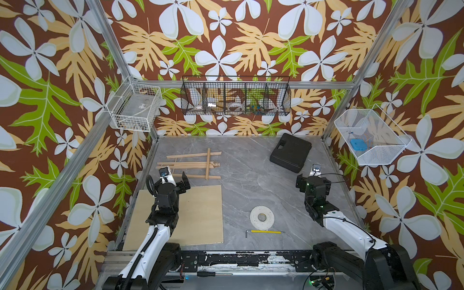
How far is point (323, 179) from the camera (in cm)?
82.2
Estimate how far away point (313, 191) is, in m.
0.663
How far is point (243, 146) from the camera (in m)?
1.175
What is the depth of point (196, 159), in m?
1.117
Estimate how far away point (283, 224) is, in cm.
86.4
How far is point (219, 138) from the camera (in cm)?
125.7
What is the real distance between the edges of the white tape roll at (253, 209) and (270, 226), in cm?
11.3
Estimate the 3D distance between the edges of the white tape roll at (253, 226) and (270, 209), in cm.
12.3
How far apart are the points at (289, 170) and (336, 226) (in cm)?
51.5
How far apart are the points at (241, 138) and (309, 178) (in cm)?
62.2
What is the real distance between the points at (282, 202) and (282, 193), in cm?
5.5
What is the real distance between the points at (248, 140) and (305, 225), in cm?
61.4
